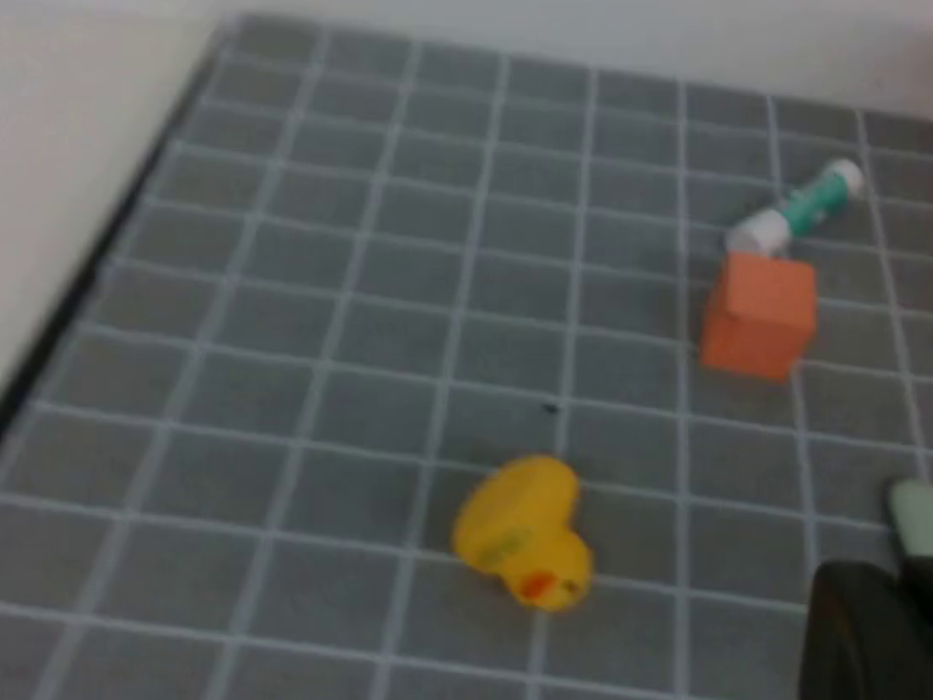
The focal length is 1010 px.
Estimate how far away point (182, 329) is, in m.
0.412
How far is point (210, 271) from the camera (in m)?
0.436
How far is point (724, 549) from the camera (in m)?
0.376
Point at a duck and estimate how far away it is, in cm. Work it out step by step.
Position in the image: (516, 536)
Edge pixels: (479, 487), (591, 567)
Size in the image = sqrt((591 - 479)^2 + (567 - 487)^2) = 138 px
Physical size: about 4.7 cm
Depth = focal length * physical size / size in the image = 1010 * 4.7 / 138 = 34.4 cm
